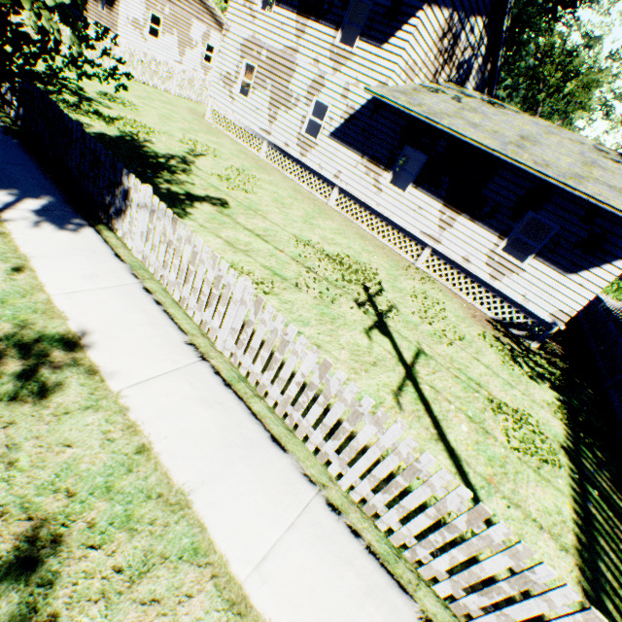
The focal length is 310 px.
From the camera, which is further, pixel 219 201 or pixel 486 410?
pixel 219 201

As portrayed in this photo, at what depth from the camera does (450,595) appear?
333 centimetres

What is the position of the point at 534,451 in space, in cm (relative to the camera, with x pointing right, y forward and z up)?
(434, 605, -273)

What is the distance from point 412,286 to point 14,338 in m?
9.99

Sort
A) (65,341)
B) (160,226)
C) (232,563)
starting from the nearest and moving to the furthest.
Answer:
1. (232,563)
2. (65,341)
3. (160,226)

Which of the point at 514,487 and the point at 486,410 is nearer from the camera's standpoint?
the point at 514,487

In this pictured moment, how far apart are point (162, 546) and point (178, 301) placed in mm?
3428

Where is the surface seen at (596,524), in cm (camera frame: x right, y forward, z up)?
(475, 518, -356)

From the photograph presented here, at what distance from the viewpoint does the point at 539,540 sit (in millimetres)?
4410

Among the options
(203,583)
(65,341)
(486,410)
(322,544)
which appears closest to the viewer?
(203,583)

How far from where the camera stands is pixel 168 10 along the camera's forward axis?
951 inches

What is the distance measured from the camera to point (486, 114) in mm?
12148

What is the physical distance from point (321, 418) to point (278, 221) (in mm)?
7281

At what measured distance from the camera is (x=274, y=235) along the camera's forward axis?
9008 millimetres

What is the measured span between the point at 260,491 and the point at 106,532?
1.35 meters

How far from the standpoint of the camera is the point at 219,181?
1064 centimetres

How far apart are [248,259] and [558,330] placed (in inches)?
593

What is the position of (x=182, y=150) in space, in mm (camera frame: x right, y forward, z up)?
(-4839, 11688, 6045)

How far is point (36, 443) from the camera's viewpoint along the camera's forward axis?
9.01ft

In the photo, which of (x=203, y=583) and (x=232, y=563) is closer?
(x=203, y=583)

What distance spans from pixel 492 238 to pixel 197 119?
54.2ft

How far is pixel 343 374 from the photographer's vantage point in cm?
335

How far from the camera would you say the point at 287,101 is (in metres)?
14.7
